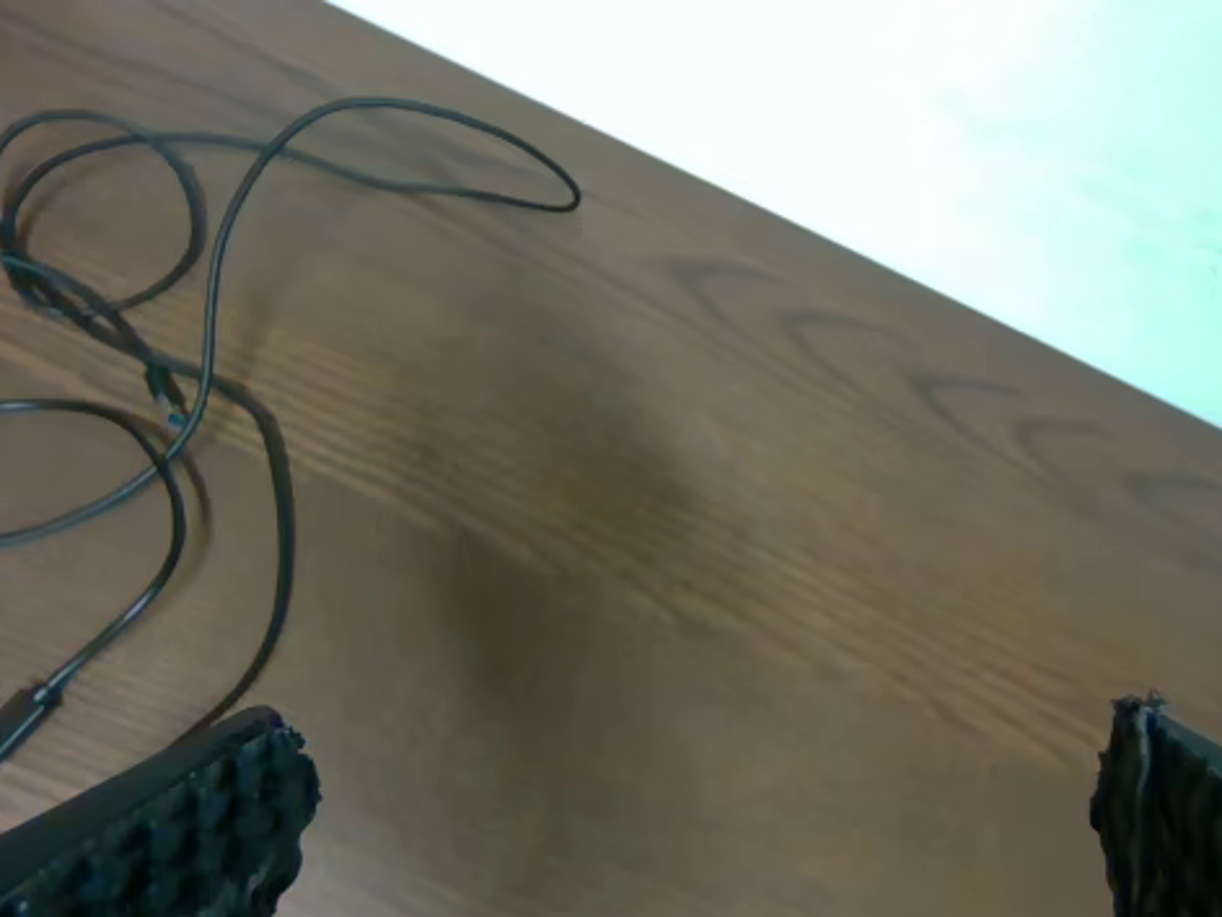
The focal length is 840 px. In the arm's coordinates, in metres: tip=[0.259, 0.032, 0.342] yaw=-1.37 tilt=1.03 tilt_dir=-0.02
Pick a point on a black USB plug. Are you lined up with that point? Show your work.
Black USB plug: pixel (14, 724)
Going straight down, the gripper lands at: (442, 908)
Gap right in the image ≈ -0.187 m
Gap up in the image ≈ 0.064 m
Image right, in the arm's axes = (cos(yaw), sin(yaw)) = (cos(-1.37), sin(-1.37)) = (0.199, -0.980)
Image up, in the arm's axes = (-sin(yaw), cos(yaw)) = (0.980, 0.199)
Move = gap right · image right + gap up · image up = -0.187 · (0.199, -0.980) + 0.064 · (0.980, 0.199) = (0.026, 0.196) m
New position = tip + move = (0.259, 0.032) + (0.026, 0.196) = (0.285, 0.228) m
Length of the move = √(0.026² + 0.196²) = 0.198 m
Lined up (within 0.02 m)? 0.198 ≥ 0.02, so no
